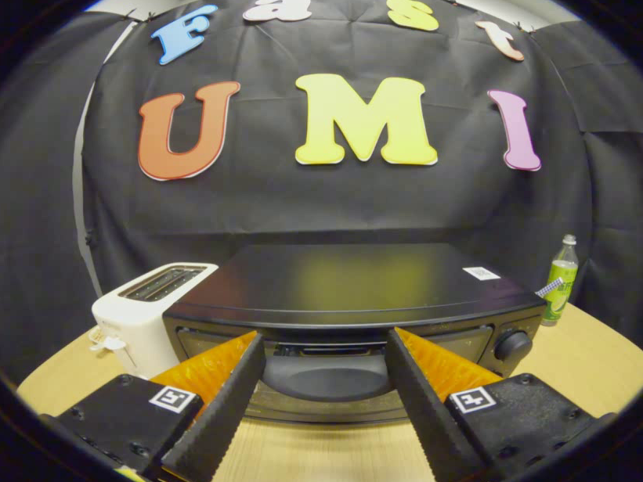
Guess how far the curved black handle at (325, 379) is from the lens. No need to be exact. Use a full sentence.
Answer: The curved black handle at (325, 379) is at a depth of 12 cm.
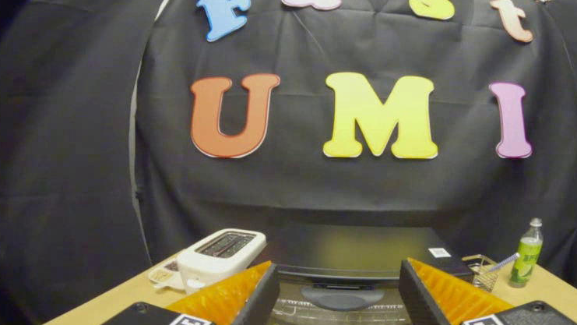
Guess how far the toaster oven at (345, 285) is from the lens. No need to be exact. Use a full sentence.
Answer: The toaster oven at (345, 285) is at a depth of 28 cm.
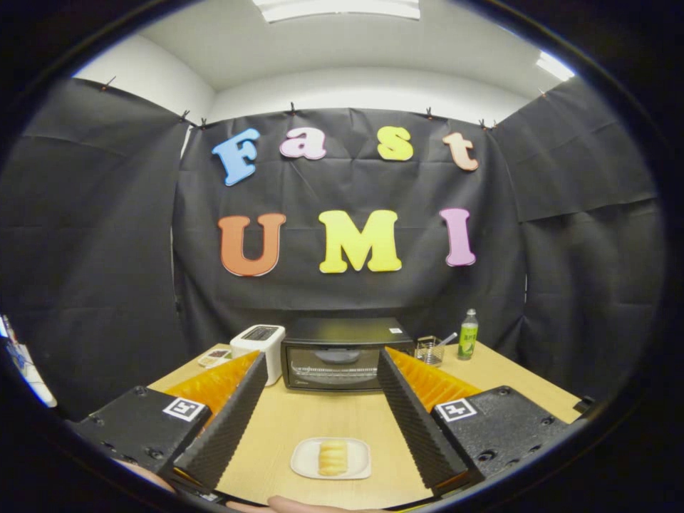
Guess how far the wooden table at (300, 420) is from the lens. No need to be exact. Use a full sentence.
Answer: The wooden table at (300, 420) is at a depth of 38 cm.
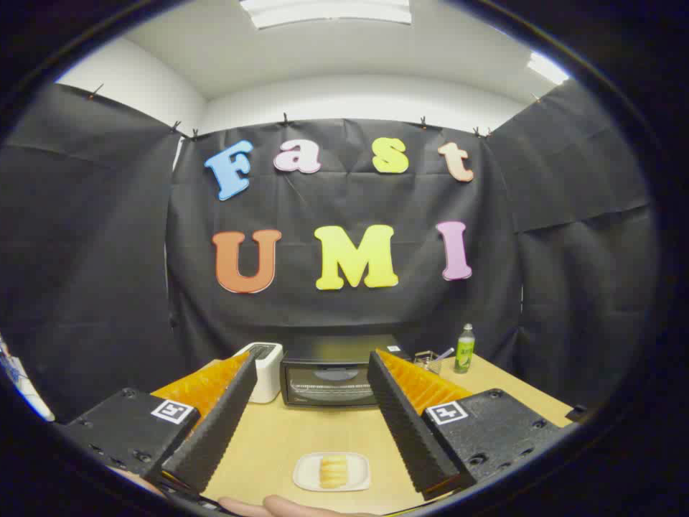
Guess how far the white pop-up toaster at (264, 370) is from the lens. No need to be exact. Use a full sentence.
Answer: The white pop-up toaster at (264, 370) is at a depth of 50 cm.
